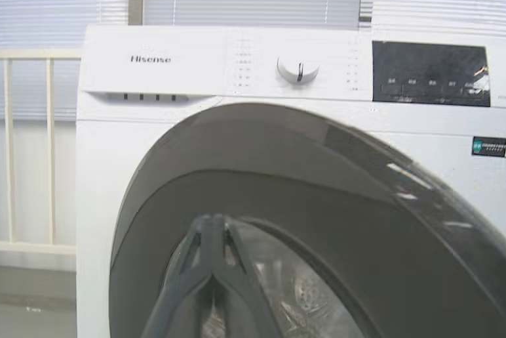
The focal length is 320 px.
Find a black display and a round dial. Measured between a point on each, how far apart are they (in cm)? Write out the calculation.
Black display: at (430, 73), depth ≈ 38.9 cm
Round dial: at (298, 69), depth ≈ 38.8 cm
Difference in the image plane ≈ 16.2 cm
Depth difference = 38.9 − 38.8 = 0.1 cm
Distance = √(difference in the image plane² + depth difference²) = √(16.2² + 0.1²) = 16.2 cm
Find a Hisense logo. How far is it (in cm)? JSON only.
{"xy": [151, 60], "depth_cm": 41.0}
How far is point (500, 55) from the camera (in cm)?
38.5
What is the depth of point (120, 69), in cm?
41.2
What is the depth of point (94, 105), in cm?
41.5
